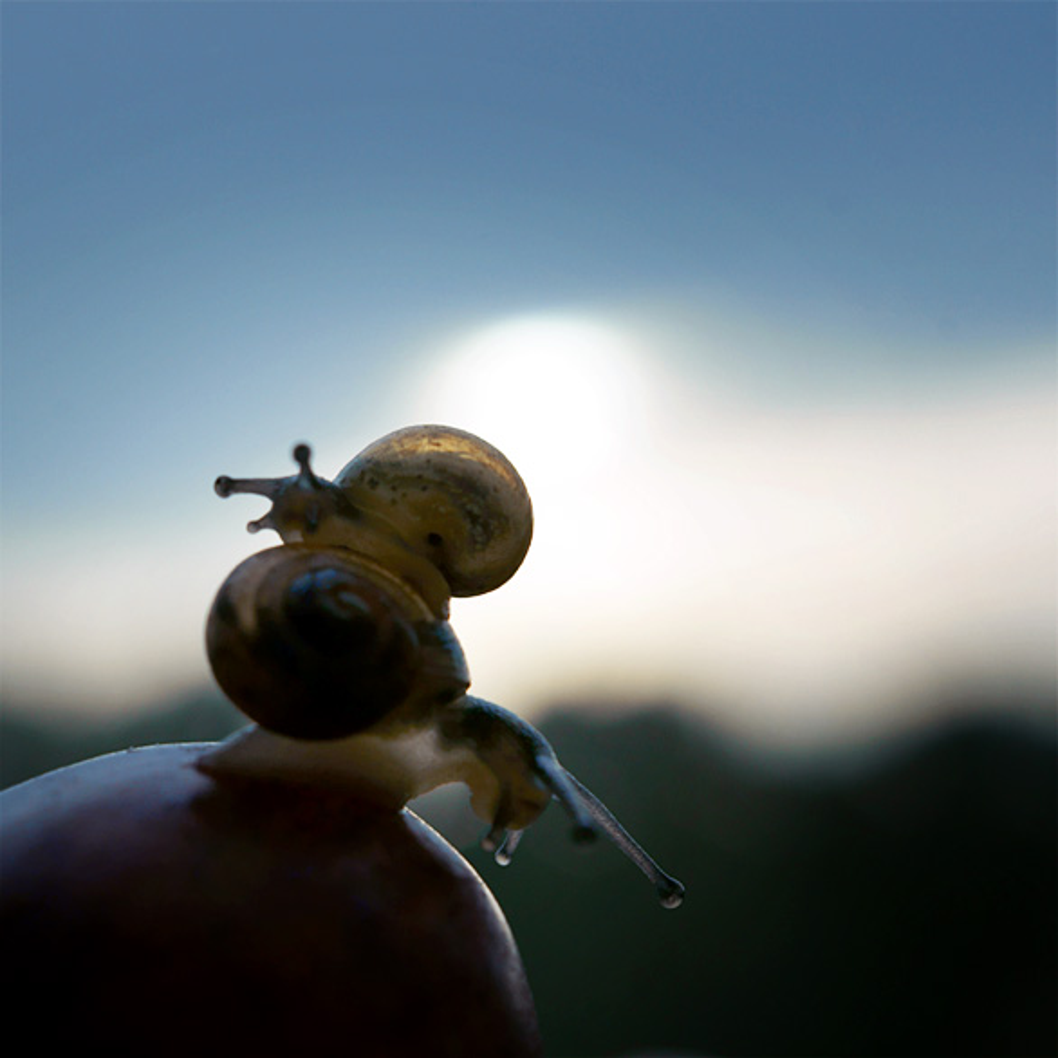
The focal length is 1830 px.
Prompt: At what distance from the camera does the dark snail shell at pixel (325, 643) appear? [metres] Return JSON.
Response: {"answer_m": 0.097}

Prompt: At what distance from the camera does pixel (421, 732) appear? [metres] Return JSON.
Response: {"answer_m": 0.102}

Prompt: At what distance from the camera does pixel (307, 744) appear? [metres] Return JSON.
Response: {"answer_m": 0.101}

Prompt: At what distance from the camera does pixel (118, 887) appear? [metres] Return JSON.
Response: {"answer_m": 0.092}

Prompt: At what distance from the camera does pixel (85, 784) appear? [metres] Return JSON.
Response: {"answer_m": 0.099}

